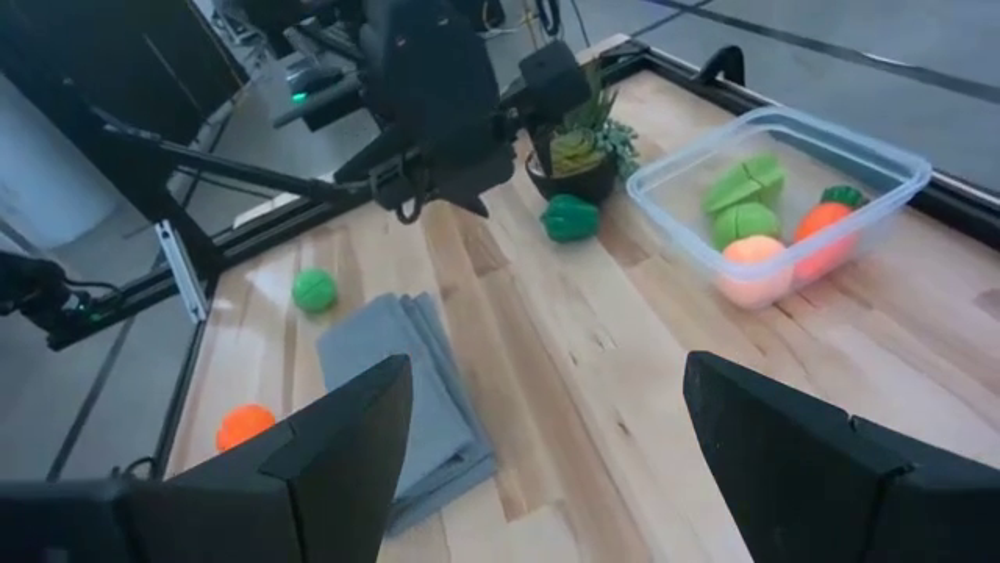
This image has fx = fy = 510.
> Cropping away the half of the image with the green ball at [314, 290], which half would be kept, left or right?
Right.
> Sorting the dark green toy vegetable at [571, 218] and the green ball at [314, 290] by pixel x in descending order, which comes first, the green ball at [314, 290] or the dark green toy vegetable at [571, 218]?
The dark green toy vegetable.
